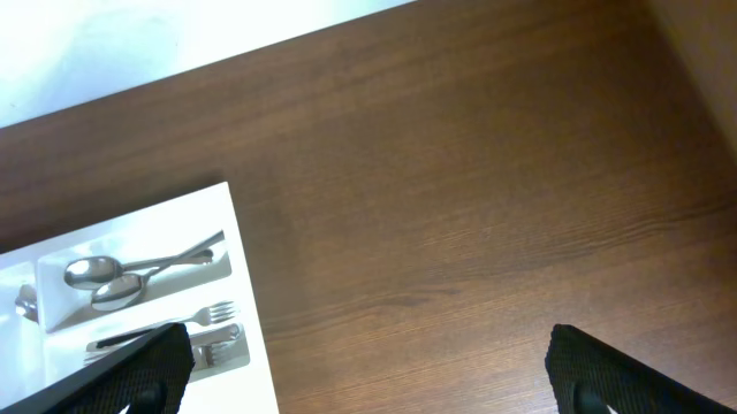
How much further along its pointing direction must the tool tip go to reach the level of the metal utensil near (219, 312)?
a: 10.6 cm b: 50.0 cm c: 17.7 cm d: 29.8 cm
d
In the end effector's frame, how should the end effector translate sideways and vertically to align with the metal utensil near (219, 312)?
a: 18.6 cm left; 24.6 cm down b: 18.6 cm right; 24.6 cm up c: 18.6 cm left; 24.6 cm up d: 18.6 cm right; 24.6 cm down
a
